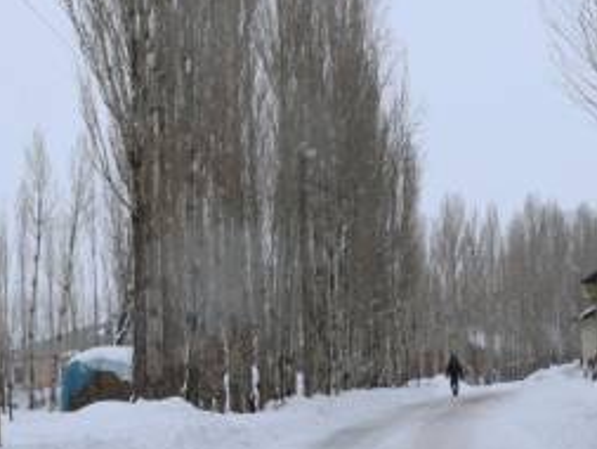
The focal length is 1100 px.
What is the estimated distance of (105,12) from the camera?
2147cm

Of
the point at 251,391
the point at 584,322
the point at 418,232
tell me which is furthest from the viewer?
the point at 584,322

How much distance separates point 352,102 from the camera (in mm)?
31953

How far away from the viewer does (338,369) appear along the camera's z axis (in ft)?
126

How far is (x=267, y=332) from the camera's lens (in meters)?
30.1

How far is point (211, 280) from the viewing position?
83.9ft

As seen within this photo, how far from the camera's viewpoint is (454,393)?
37462 mm

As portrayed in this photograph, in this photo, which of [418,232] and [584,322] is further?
[584,322]

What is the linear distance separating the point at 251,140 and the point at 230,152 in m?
2.44

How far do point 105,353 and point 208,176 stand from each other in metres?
9.12

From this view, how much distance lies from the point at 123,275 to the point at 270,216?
270 inches

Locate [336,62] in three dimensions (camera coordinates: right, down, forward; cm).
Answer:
(105, -455, 3087)

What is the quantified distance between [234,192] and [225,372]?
494 centimetres

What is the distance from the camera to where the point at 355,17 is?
31577mm

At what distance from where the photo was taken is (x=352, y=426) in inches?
877

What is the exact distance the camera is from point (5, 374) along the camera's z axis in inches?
2659

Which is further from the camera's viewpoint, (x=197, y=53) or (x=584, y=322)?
(x=584, y=322)

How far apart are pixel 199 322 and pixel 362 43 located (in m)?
10.8

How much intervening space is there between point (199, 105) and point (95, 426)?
9.13 meters

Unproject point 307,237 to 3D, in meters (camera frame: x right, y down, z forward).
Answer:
(0.25, 0.36, 31.43)

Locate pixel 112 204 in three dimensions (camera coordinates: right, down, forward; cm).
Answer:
(-474, -51, 2780)

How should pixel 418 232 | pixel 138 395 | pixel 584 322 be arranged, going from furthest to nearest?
1. pixel 584 322
2. pixel 418 232
3. pixel 138 395

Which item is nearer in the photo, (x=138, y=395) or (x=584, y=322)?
(x=138, y=395)
